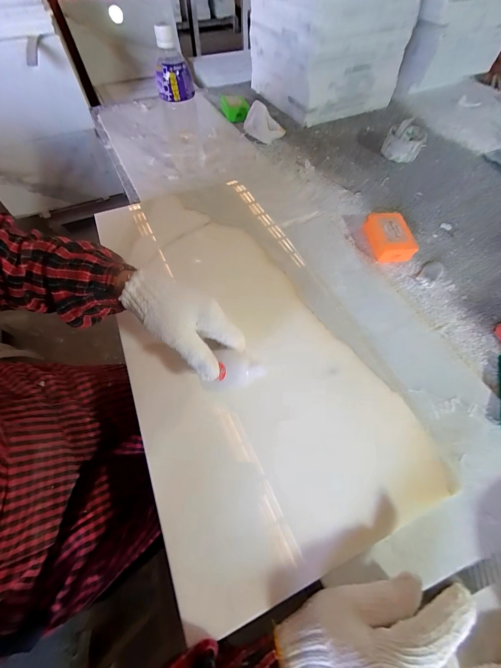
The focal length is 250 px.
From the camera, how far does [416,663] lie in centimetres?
17.4

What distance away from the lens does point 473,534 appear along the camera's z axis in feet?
0.85

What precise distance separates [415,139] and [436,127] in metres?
0.20

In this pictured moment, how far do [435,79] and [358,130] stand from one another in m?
0.29

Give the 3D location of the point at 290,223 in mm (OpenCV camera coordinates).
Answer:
(76, -210, 483)

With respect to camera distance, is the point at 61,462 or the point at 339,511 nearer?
the point at 339,511

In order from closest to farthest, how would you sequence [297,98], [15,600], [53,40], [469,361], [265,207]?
[15,600], [469,361], [265,207], [297,98], [53,40]

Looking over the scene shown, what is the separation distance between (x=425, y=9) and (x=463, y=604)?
1050 millimetres

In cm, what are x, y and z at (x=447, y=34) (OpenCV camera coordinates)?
(48.6, -74.1, 62.6)

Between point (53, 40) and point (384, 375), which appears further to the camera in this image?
point (53, 40)

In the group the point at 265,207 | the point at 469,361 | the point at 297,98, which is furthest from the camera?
the point at 297,98

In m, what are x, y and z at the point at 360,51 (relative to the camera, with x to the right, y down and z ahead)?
(0.254, -0.652, 0.586)

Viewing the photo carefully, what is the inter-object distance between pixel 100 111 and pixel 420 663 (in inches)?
44.65

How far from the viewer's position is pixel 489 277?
17.16 inches

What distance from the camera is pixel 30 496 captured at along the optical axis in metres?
0.28

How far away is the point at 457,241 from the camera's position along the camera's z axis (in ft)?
1.56

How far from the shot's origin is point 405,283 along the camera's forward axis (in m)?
0.42

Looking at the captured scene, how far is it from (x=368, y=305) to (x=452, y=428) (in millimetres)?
190

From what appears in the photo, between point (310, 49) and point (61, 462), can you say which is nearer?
point (61, 462)

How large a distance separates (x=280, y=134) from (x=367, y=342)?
0.58 meters

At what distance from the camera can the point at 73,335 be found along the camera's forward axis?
130.1 cm

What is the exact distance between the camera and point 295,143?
0.63 meters

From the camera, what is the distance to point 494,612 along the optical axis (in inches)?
9.14
